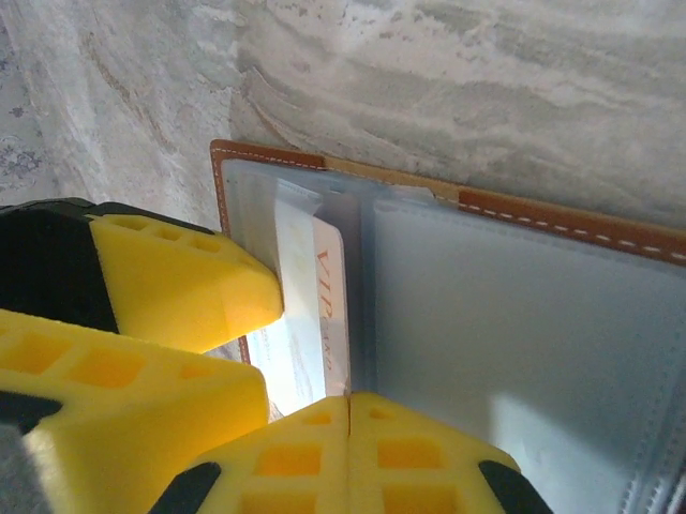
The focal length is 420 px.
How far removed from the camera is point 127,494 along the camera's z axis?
6.6 cm

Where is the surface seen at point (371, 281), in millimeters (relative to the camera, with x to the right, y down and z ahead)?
(6, 6, 99)

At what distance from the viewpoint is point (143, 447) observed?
6.6 centimetres

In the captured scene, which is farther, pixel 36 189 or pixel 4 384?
pixel 36 189

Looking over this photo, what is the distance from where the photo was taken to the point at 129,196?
27.6 cm

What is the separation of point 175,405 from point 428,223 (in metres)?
0.056

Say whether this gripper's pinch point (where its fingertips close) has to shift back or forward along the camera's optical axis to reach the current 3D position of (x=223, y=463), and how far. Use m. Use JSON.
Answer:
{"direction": "back", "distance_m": 0.029}

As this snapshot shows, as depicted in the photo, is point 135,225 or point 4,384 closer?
point 4,384

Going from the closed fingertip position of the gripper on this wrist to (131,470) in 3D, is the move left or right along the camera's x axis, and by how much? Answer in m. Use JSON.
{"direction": "left", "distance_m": 0.035}

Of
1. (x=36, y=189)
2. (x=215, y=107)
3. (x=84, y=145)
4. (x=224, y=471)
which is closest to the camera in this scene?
(x=224, y=471)

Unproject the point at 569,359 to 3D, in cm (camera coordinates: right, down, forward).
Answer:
(3.7, 1.7, 6.8)

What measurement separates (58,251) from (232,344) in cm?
10.0

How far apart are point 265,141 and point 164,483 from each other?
95 millimetres

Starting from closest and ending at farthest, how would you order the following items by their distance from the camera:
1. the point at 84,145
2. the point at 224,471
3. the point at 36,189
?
1. the point at 224,471
2. the point at 84,145
3. the point at 36,189

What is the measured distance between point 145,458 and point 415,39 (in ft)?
0.288

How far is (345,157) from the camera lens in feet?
0.341

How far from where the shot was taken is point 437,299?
0.086m

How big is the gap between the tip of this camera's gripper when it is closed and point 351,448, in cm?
2.6

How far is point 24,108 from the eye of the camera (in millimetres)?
500

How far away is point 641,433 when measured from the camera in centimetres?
6.3

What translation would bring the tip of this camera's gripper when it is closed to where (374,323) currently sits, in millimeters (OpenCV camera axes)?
(6, -19, 10)

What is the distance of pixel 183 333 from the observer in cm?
13.7

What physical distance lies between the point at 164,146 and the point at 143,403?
0.525 ft

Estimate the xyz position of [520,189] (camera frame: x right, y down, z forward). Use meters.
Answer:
(0.031, -0.012, 0.073)

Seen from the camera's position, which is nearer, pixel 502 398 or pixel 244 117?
pixel 502 398

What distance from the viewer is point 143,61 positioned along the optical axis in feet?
0.605
